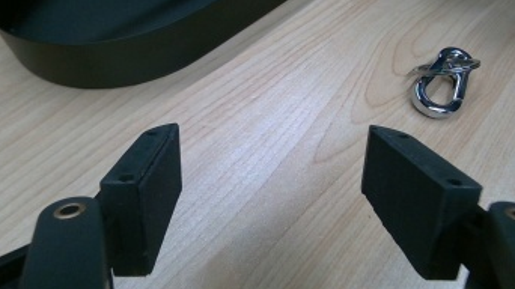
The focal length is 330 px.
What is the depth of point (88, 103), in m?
0.174
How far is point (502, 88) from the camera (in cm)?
16.9
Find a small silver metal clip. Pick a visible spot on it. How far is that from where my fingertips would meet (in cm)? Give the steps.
Where the fingertips would meet: at (268, 151), depth: about 11.4 cm
Small silver metal clip: at (455, 63), depth: about 16.8 cm
Forward = object depth - fingertip depth = 16.8 - 11.4 = 5.4 cm
Right of the fingertips: about 10.1 cm
Down from the fingertips: about -4.1 cm
Total distance = sqrt(forward^2 + right^2 + down^2) = sqrt(5.4^2 + 10.1^2 + (-4.1)^2) = 12.2 cm
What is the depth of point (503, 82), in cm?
17.2
